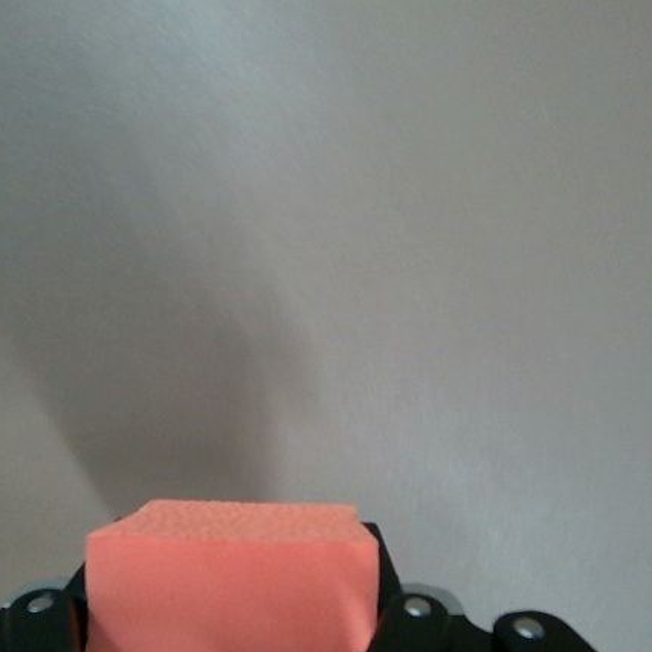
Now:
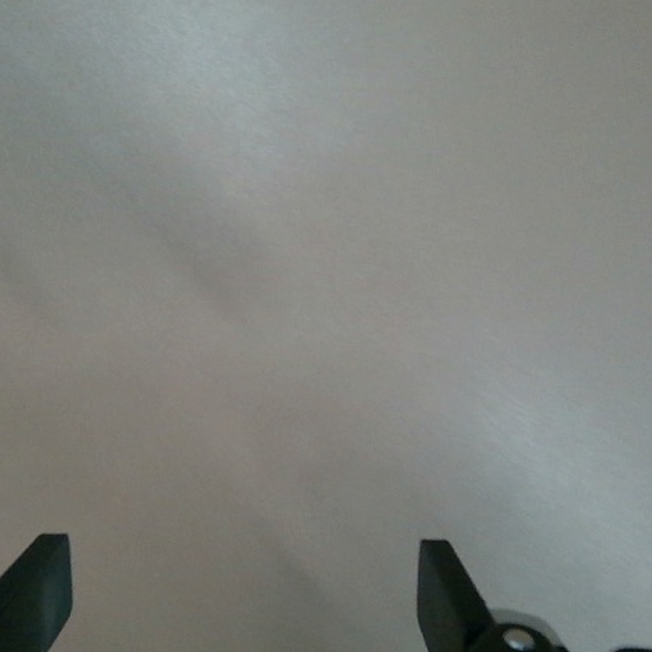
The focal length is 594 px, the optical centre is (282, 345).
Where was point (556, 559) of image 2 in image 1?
[419, 304]
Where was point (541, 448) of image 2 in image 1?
[416, 144]
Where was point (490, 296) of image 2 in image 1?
out of view
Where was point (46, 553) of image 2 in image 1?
on the gripper
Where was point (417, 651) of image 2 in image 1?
[221, 410]
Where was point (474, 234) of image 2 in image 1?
out of view
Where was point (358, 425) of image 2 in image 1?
[186, 74]
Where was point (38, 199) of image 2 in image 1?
out of view
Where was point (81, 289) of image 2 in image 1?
out of view
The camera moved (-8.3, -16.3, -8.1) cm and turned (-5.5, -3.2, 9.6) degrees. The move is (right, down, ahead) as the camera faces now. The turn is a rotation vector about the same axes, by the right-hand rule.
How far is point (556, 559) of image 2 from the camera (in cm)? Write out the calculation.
Match in image 1: (419, 304)
Lens distortion: small
With the camera's turn undone = (419, 304) rotated by (5.5, 3.2, -9.6) degrees = (442, 220)
Shift in y = 220 - 559 = -339 px
Pixels from centre = 220 - 345 = -125 px
Depth = (focal length * move down - pixels from centre * move ahead) / shift = (594 * (-16.3) - (-125) * (-8.1)) / (-339) = (-9682.2 - 1012.5) / (-339) = -10694.7 / (-339) = 31.5 cm
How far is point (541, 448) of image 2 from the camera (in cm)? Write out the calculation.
Match in image 1: (416, 144)
Lens distortion: small
With the camera's turn undone = (416, 144) rotated by (5.5, 3.2, -9.6) degrees = (415, 51)
Shift in y = 51 - 448 = -397 px
Pixels from centre = 51 - 345 = -294 px
Depth = (focal length * move down - pixels from centre * move ahead) / shift = (594 * (-16.3) - (-294) * (-8.1)) / (-397) = (-9682.2 - 2381.4) / (-397) = -12063.6 / (-397) = 30.4 cm
